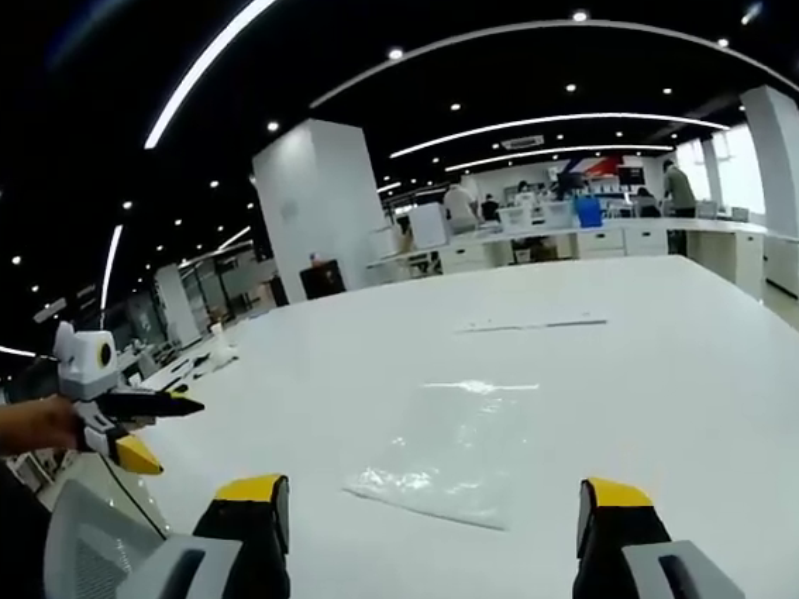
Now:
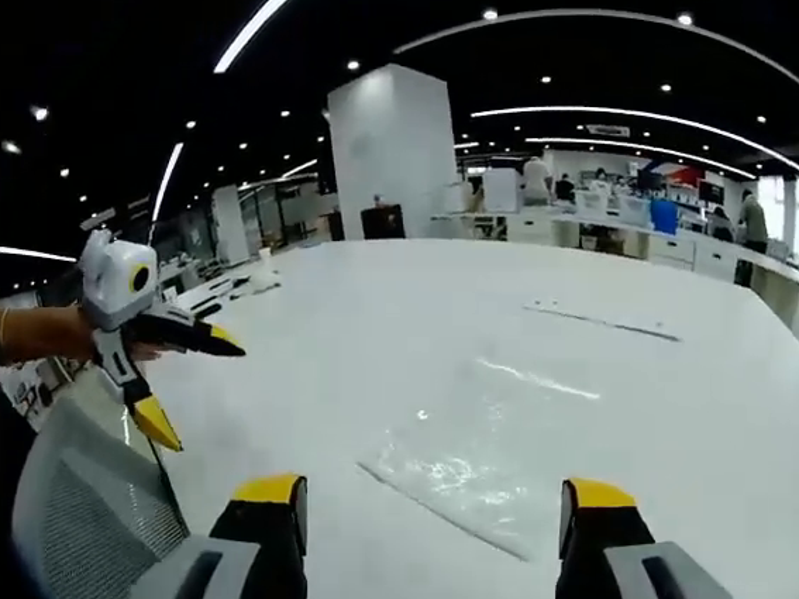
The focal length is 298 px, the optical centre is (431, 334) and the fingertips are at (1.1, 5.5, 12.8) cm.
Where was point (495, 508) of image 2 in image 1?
[470, 494]
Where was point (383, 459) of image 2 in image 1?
[364, 481]
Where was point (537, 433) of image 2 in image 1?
[495, 431]
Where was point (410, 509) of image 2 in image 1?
[394, 514]
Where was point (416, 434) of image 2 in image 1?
[389, 456]
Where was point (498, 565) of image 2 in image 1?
[480, 543]
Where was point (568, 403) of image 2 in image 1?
[521, 402]
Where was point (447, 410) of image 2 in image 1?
[412, 431]
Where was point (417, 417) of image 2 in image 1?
[390, 444]
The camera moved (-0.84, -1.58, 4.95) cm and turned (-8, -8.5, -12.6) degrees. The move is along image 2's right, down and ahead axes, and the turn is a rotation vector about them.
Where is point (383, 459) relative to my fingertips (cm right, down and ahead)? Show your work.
Same point in image 1: (364, 481)
Lens distortion: too large to triangulate
Depth by eye ≈ 25.2 cm
Right of the camera ≈ -4.4 cm
Down from the camera ≈ 11.3 cm
From the fingertips = (right, down, depth) - fingertips = (-4.4, 11.3, 25.2) - (1.1, 5.5, 12.8) = (-5.5, 5.8, 12.4) cm
Would closing now pinch that exact spot? no
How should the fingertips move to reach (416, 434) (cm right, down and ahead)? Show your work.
Same point in image 1: (389, 456)
Lens distortion: too large to triangulate
Depth by eye ≈ 27.7 cm
Right of the camera ≈ -1.5 cm
Down from the camera ≈ 9.7 cm
From the fingertips = (right, down, depth) - fingertips = (-1.5, 9.7, 27.7) - (1.1, 5.5, 12.8) = (-2.6, 4.2, 14.9) cm
Would closing now pinch that exact spot? no
